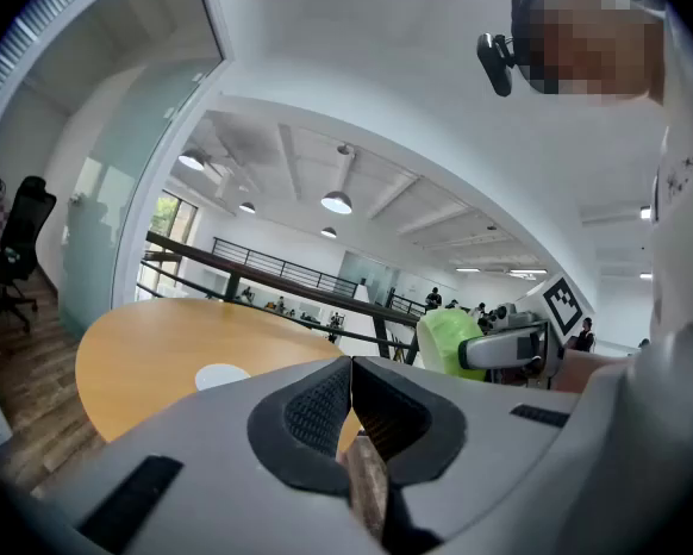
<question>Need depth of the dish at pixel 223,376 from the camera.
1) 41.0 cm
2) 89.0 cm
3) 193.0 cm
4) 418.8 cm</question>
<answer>1) 41.0 cm</answer>
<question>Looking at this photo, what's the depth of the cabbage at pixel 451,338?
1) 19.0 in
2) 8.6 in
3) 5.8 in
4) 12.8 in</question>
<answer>3) 5.8 in</answer>
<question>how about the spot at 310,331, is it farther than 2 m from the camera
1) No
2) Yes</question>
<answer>1) No</answer>
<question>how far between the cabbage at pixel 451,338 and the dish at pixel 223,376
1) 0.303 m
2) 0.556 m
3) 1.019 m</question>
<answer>2) 0.556 m</answer>
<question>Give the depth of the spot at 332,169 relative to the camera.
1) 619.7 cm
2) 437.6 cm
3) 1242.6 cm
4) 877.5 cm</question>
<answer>2) 437.6 cm</answer>
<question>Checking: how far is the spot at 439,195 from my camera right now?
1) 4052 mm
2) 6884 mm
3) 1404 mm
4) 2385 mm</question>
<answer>1) 4052 mm</answer>
